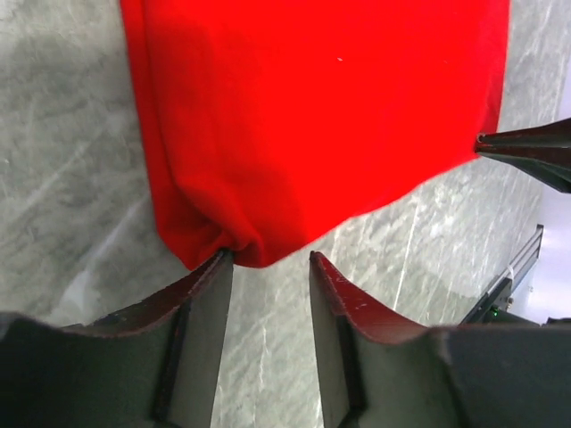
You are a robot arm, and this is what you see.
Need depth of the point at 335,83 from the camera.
The estimated depth of the point at 335,83 from the camera is 18.8 centimeters.
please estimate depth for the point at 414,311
From the lens, the point at 414,311 is about 34.8 centimeters away.
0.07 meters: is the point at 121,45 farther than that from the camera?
yes
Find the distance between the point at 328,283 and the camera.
In camera coordinates, the point at 328,283 has a depth of 10.5 centimeters.
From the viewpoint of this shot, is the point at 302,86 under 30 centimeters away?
yes
